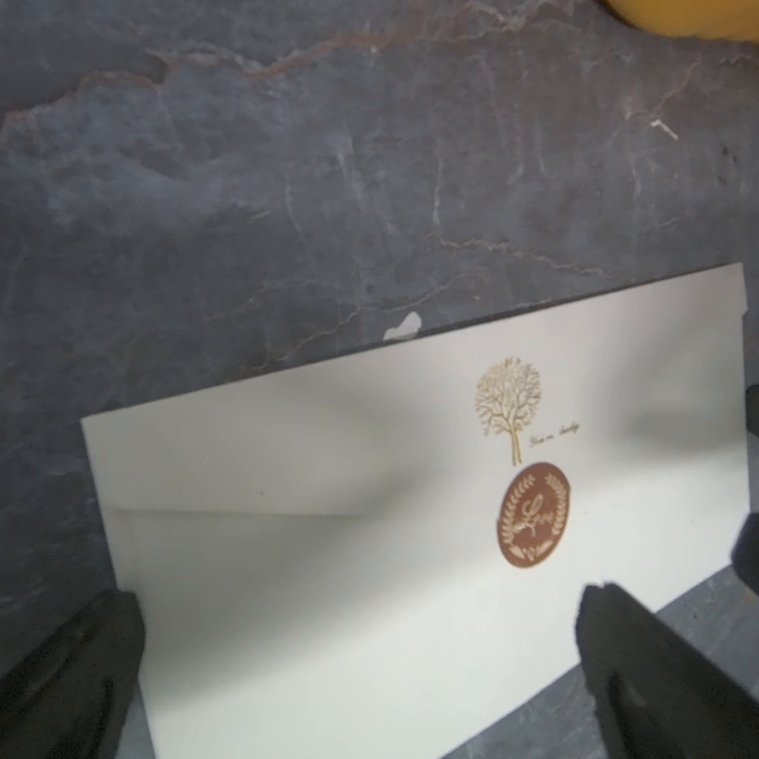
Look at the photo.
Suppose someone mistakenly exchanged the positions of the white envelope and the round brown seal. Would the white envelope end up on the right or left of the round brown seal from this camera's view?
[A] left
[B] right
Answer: [B] right
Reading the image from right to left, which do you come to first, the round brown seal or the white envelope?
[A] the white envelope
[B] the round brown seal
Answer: [B] the round brown seal
